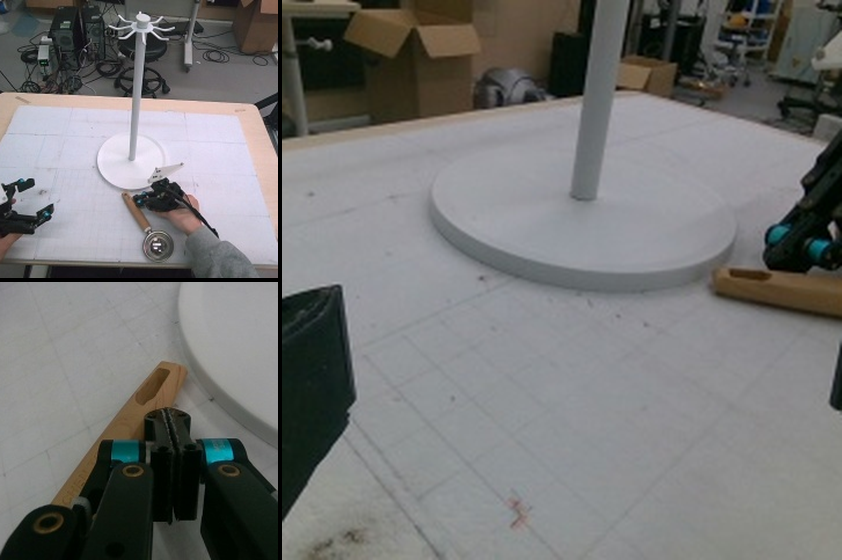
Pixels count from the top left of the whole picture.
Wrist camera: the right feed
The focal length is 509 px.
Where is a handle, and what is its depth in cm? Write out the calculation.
Position in the image: (805, 290)
Opposite edges: (833, 316), (837, 279)
Span in pixels = √((837 − 833)² + (316 − 279)²) = 37 px
True span ≈ 2.1 cm
Depth = focal length × true span / span in pixels = 509 × 2.1 / 37 = 28.9 cm
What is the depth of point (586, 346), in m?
0.235
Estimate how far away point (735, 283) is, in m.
0.280
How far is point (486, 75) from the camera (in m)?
2.540
